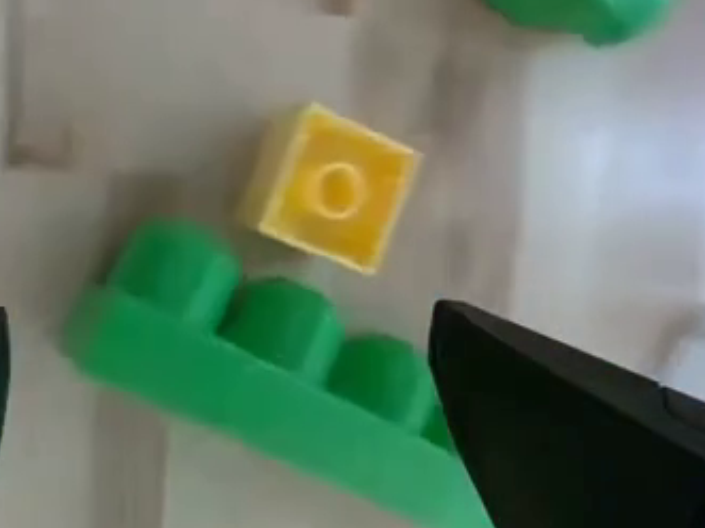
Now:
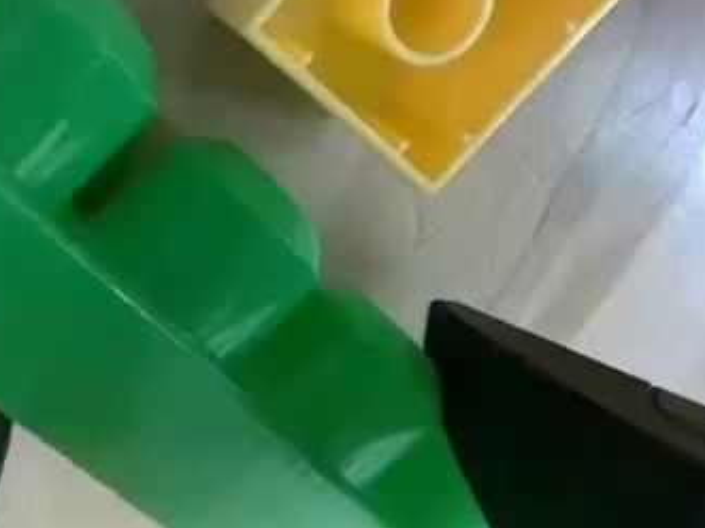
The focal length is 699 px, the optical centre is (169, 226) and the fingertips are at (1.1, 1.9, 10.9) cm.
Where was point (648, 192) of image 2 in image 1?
[500, 236]
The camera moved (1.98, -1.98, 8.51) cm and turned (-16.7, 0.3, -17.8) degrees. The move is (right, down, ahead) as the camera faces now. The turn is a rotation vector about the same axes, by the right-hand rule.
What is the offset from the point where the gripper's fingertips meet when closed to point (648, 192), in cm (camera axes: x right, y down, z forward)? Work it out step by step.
Same point in image 1: (500, 236)
Lens distortion: small
Corrected for the turn = (500, 236) rotated by (16.7, -0.3, 17.8) degrees = (514, 135)
Shift in x = 514 − 648 = -134 px
Pixels from centre = 514 − 169 = 345 px
Depth = (focal length × move right − pixels from centre × move ahead) / shift = (699 × 1.98 − 345 × 8.51) / (-134) = (1384.02 − 2935.95) / (-134) = -1551.93 / (-134) = 11.6 cm
Right of the camera ≈ 8.1 cm
Down from the camera ≈ -0.6 cm
Offset = (right, down, depth) − fingertips = (8.1, -0.6, 11.6) − (1.1, 1.9, 10.9) = (7.0, -2.5, 0.7) cm
If I closed now, would that point be between the fingertips? no
